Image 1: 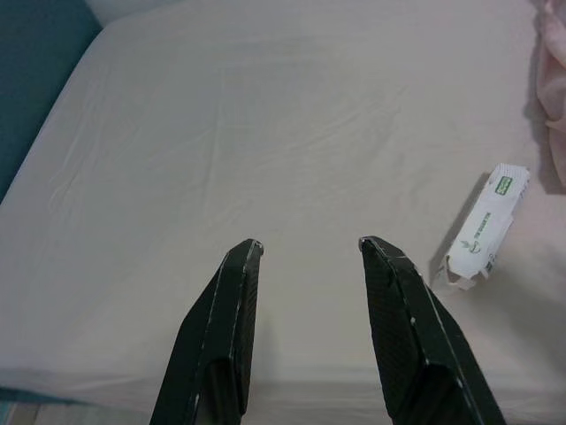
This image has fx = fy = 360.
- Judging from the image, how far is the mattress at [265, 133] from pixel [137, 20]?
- 58.7 cm
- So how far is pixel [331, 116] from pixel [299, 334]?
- 32.7 cm
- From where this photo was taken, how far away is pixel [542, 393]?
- 31.6 cm
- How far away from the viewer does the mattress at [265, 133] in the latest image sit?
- 56.7 cm
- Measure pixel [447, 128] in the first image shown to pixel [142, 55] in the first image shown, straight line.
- 67.8 cm
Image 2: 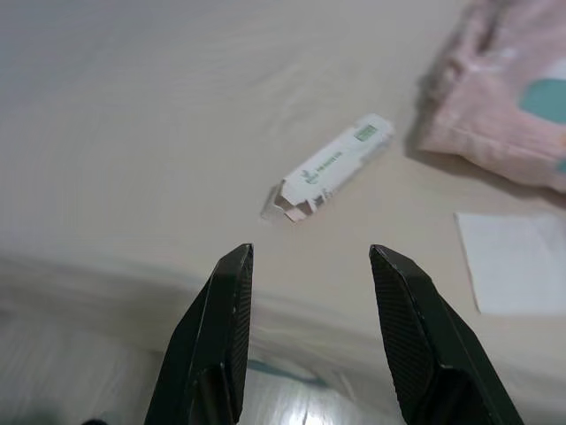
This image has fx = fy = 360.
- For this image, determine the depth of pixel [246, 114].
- 42.8 cm
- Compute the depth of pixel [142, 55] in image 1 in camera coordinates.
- 80.9 cm
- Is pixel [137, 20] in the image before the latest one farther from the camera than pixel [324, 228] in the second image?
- Yes
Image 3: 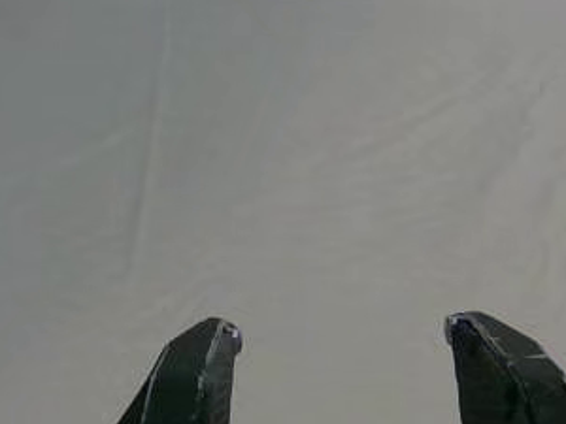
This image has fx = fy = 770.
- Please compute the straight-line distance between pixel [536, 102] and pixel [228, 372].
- 48.2 cm
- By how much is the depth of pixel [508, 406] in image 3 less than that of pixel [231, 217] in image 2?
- 27.7 cm
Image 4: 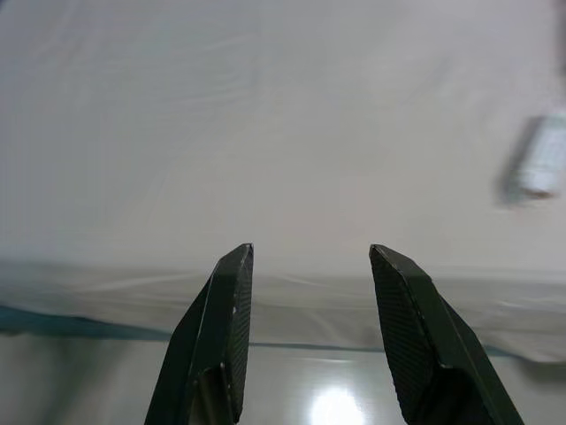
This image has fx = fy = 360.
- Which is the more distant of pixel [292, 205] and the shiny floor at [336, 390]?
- The shiny floor at [336, 390]
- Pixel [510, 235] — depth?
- 41.4 cm
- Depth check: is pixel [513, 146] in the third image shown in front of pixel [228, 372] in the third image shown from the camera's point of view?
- No
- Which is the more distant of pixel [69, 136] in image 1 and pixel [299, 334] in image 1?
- Pixel [69, 136] in image 1
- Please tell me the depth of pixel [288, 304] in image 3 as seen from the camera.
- 48.0 cm
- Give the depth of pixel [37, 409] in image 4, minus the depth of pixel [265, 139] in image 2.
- 37.8 cm
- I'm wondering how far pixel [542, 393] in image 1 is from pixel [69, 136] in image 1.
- 82.5 cm
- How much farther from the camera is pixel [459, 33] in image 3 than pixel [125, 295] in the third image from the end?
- 25.2 cm
